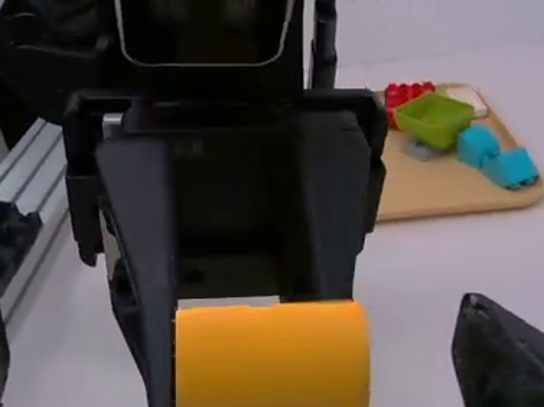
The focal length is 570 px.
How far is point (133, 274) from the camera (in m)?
0.129
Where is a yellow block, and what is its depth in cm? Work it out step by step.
Pixel: (266, 374)
Opposite edges: (176, 376), (368, 373)
Apparent span = √((368 − 176)² + (376 − 373)²) = 192 px
Actual span ≈ 3.0 cm
Depth = focal length × actual span ÷ apparent span = 570 × 3.0 ÷ 192 = 8.9 cm
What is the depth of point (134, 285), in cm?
12.7
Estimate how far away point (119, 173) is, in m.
0.146
